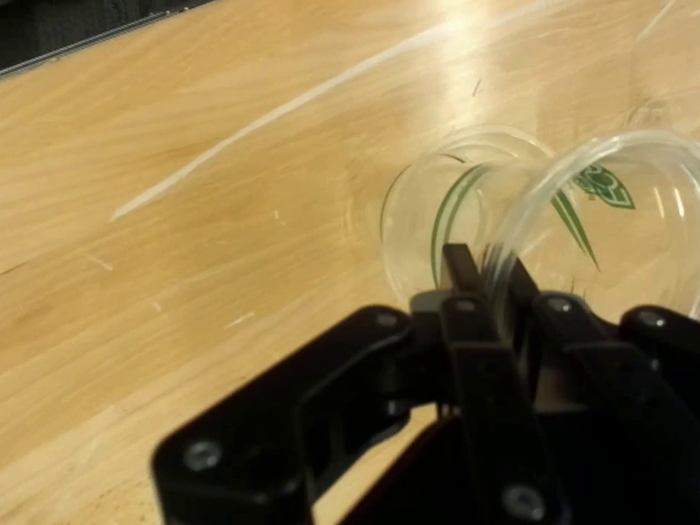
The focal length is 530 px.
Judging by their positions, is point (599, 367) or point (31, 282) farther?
point (31, 282)

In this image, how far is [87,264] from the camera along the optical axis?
272 mm

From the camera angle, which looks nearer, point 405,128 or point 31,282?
point 31,282

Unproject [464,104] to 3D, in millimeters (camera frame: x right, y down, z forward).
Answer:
(71, -99, 331)

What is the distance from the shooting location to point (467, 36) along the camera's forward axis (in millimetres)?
324

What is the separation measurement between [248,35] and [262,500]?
0.258m

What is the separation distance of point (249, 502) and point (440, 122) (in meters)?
0.287

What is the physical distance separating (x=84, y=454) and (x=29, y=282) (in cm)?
9.3

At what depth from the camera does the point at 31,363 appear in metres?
0.270

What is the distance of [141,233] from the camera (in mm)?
278

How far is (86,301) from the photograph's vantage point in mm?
274

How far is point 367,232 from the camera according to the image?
320mm

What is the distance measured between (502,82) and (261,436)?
0.310 meters

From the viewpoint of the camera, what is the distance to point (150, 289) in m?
0.283

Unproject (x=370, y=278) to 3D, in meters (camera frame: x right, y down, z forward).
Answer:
(0.013, 0.010, 0.326)

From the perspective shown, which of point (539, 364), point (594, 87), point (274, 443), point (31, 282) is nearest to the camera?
point (274, 443)

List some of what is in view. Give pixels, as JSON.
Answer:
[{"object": "clear cup", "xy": [636, 227]}]

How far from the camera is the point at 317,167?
304 millimetres
